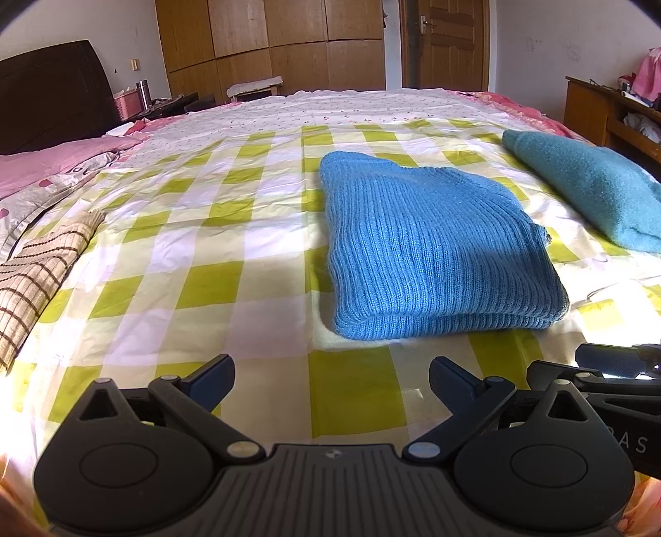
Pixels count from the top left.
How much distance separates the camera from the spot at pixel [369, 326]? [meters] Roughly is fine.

0.18 m

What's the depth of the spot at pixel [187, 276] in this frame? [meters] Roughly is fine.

0.26 m

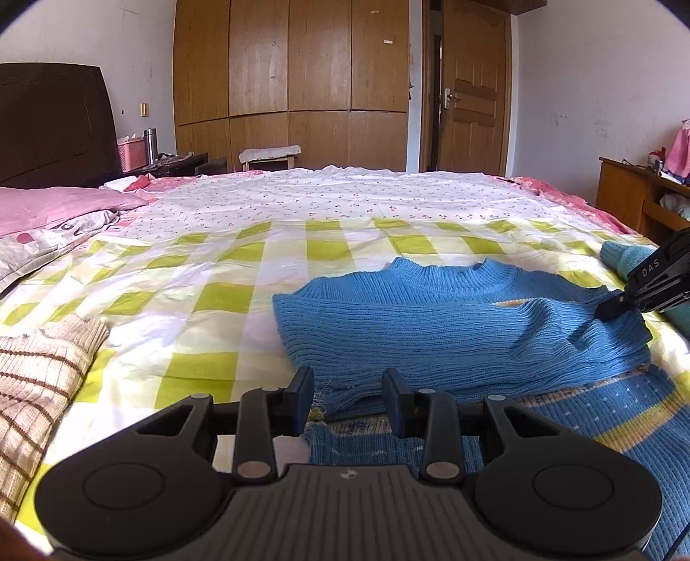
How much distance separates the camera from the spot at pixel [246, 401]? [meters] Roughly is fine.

0.09 m

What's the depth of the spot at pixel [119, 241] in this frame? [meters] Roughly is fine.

0.50 m

